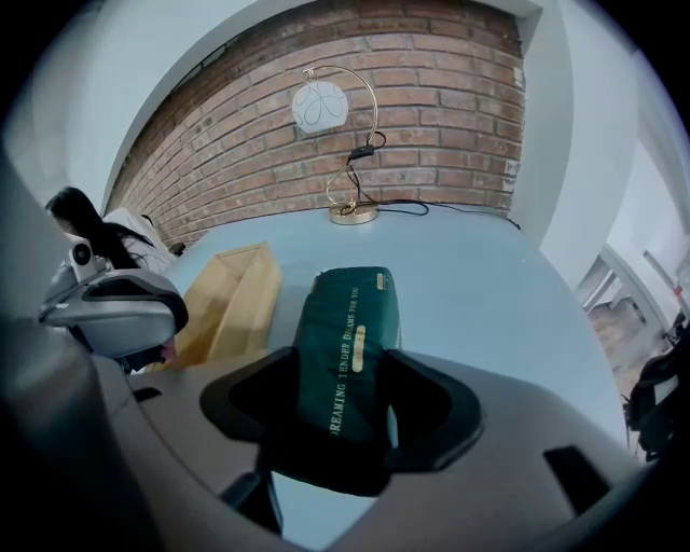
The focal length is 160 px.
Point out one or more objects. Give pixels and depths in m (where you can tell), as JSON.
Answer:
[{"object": "pack", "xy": [350, 322], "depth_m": 0.112}, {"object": "holder", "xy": [233, 297]}]

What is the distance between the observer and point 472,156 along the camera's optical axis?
1.183ft

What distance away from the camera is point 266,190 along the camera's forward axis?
1.840ft

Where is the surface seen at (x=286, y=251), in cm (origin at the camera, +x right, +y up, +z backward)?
(-14.1, 4.7, -39.0)

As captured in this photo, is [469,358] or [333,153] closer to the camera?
[469,358]

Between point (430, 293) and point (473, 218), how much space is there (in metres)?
0.356

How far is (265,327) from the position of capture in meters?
0.217

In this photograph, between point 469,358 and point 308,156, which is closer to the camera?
point 469,358

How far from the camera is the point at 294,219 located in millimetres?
541

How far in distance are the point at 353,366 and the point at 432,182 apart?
1.877ft

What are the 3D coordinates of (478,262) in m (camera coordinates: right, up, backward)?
(0.274, 0.016, -0.272)

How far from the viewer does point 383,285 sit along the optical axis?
135 millimetres

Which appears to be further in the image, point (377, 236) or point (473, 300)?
point (377, 236)

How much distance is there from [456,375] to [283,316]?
0.790 feet

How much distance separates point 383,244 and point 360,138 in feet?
1.122

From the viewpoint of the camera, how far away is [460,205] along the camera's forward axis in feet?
1.515

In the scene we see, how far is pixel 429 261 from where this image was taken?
0.969 ft

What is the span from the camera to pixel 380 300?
0.414ft
